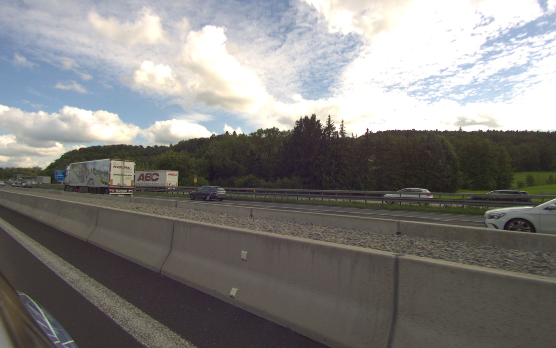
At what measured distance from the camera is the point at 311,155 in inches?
2702

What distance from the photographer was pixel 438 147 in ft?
244

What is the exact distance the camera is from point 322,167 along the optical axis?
6783 cm

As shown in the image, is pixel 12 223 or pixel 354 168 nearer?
pixel 12 223

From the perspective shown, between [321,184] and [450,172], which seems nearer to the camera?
[321,184]

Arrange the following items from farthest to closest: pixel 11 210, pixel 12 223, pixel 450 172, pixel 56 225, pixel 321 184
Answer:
pixel 450 172, pixel 321 184, pixel 11 210, pixel 12 223, pixel 56 225

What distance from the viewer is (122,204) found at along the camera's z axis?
33.4 feet

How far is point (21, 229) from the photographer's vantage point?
8866 mm

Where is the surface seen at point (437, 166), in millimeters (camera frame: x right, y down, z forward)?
(41222, -1489, 72439)

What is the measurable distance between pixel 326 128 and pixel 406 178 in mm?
24522

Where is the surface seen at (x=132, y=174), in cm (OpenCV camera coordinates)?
(-1428, 11, 2916)

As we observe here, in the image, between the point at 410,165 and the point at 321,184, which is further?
the point at 410,165

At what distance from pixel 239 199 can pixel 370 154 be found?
53775 mm

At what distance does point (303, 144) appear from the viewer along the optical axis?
2832 inches

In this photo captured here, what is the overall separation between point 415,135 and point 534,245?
265 ft

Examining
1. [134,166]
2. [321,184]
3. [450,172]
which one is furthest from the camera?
[450,172]

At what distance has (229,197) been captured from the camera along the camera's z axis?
26.7 meters

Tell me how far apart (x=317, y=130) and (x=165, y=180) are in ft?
121

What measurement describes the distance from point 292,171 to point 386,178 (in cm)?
2405

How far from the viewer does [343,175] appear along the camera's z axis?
68.8 metres

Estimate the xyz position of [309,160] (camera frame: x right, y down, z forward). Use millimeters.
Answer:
(8531, -2810, 67695)

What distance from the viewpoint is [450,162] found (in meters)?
74.7

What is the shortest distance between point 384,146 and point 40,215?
71784 mm
